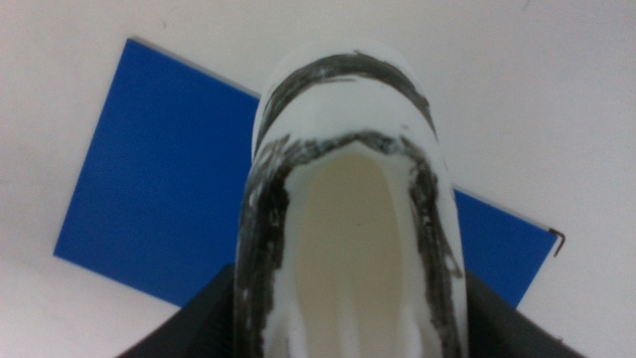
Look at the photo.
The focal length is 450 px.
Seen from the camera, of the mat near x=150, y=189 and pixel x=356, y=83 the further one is the mat near x=150, y=189.
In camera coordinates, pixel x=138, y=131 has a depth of 184 millimetres.
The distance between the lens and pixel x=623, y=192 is 183 millimetres.
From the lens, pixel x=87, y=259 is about 193 millimetres away.
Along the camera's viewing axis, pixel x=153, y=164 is 185 millimetres out.
